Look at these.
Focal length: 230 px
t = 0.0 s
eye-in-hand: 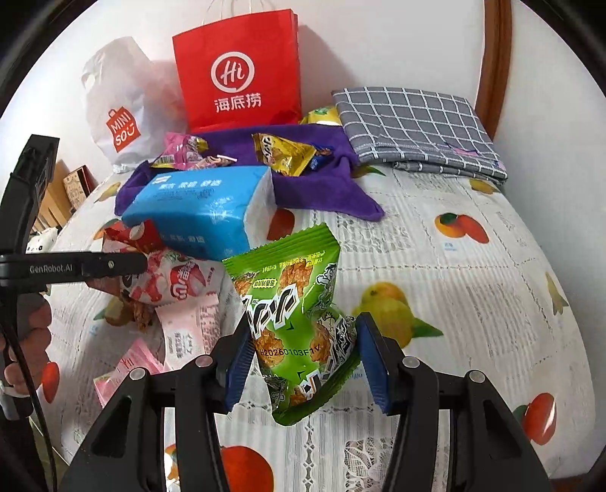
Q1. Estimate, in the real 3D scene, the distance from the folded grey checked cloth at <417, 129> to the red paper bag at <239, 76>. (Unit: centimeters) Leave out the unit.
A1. 34.3

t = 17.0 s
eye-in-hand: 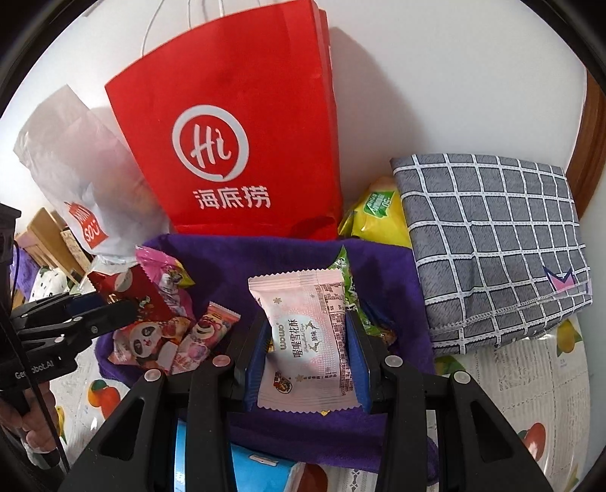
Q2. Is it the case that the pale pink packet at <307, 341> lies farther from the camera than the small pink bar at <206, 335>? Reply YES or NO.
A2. NO

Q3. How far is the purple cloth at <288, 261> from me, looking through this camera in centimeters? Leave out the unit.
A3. 26.6

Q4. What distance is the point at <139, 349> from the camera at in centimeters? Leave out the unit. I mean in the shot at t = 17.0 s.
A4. 16.6

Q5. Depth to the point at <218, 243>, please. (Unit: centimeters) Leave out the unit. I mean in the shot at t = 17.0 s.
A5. 27.7

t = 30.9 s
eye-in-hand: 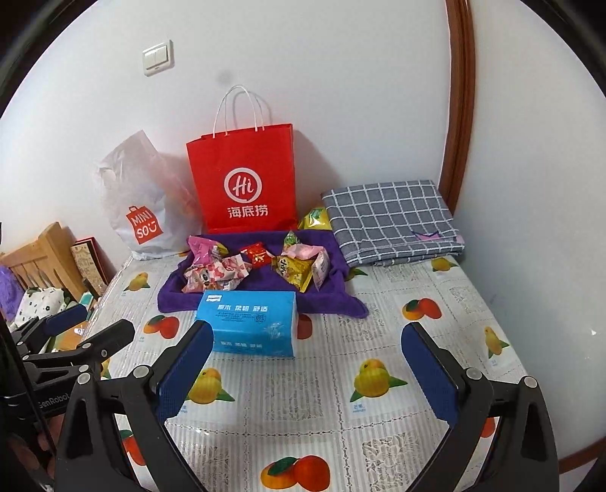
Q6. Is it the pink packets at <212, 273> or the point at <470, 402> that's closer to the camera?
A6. point at <470, 402>

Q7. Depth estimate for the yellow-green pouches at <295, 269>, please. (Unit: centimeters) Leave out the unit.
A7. 43.0

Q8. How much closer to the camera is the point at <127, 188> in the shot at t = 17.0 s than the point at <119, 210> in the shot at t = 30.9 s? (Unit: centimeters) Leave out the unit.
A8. 18.8

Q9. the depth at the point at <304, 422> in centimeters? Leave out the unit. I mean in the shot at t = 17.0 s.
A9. 16.3

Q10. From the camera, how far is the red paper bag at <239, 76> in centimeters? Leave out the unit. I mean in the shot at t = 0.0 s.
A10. 30.9

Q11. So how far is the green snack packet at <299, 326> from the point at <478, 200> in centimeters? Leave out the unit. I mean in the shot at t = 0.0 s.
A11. 35.4

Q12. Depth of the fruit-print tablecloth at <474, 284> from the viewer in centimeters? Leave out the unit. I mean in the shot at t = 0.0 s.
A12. 18.7

